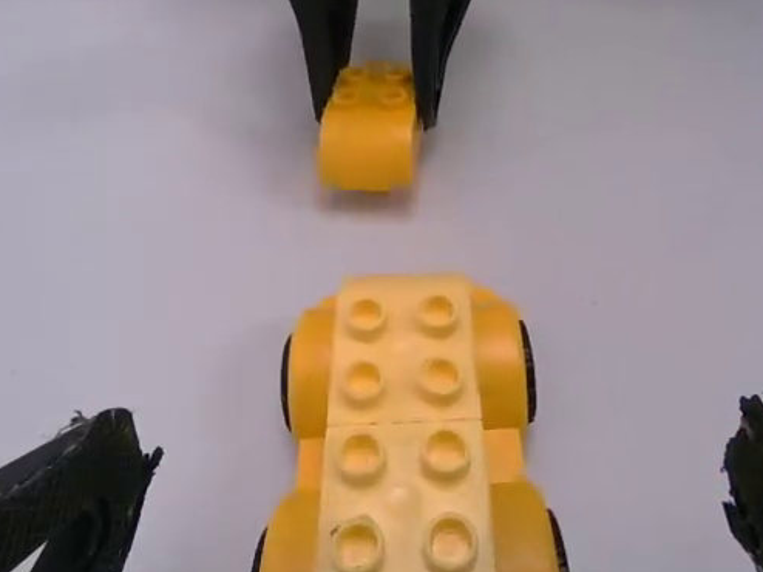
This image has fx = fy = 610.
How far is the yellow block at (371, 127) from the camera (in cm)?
20.8
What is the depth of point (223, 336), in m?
0.19
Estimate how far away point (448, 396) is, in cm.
12.4
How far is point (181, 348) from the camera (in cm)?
18.3
